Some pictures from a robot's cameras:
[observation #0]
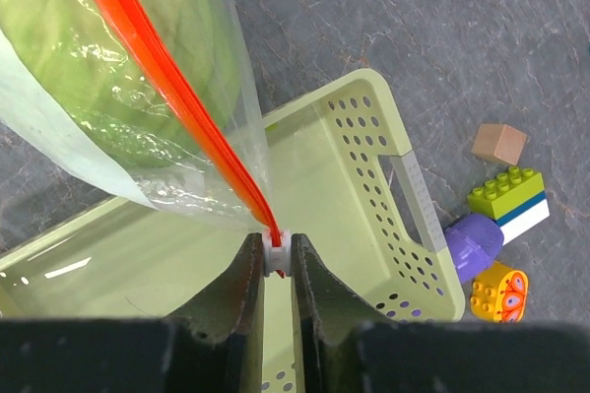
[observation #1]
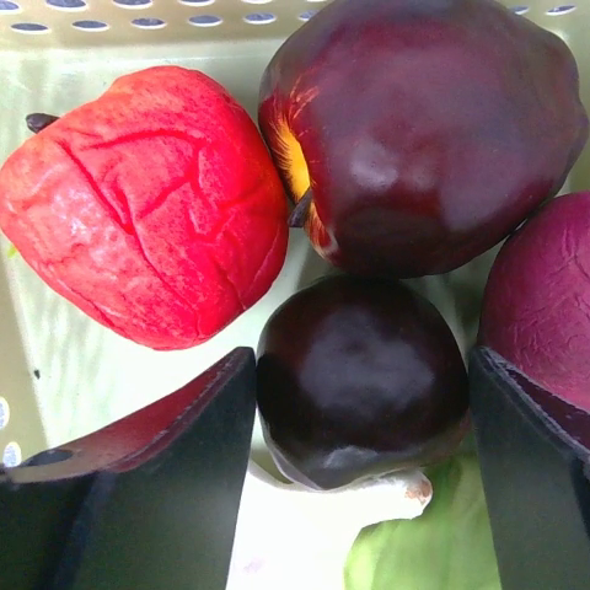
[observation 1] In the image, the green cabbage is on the right.
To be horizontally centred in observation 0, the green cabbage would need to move right.
